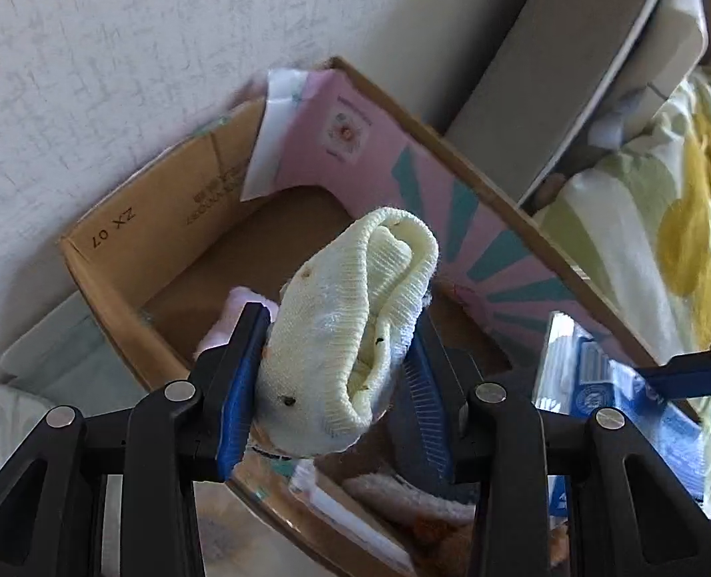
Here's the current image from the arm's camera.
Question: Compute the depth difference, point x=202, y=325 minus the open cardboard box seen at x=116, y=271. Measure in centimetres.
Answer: around 4.7 cm

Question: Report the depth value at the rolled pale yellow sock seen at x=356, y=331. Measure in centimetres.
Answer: around 10.0 cm

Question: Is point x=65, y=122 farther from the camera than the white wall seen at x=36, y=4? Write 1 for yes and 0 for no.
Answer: 1

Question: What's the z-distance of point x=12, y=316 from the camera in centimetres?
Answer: around 18.0 cm

